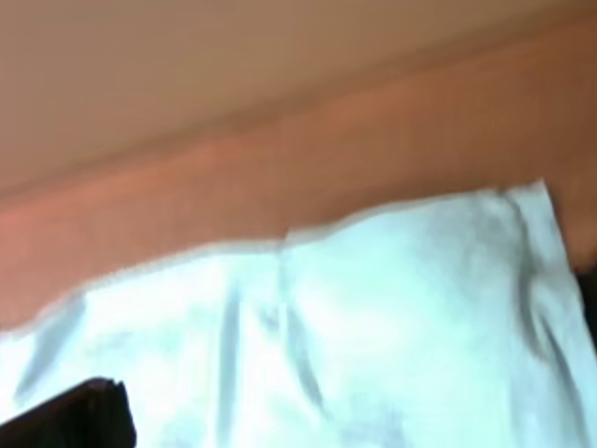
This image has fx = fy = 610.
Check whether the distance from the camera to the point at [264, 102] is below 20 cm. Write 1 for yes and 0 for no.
0
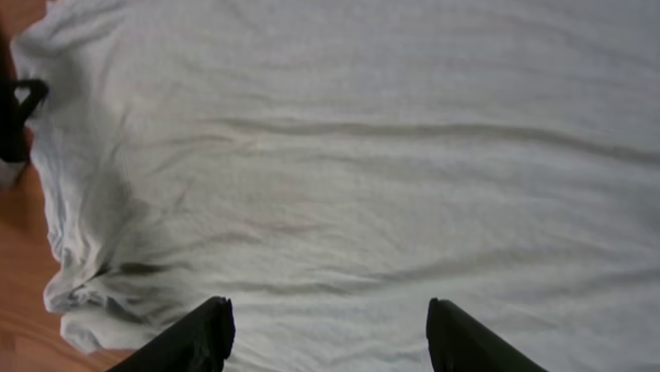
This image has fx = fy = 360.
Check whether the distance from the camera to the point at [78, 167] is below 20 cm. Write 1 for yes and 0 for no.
0
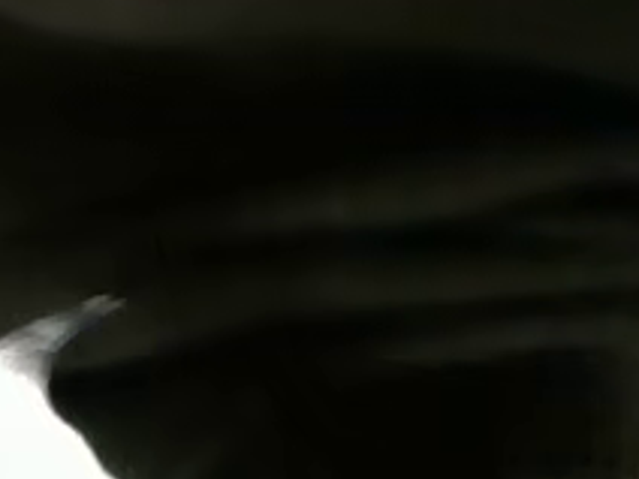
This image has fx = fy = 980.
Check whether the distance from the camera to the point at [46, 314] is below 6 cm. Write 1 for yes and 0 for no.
0
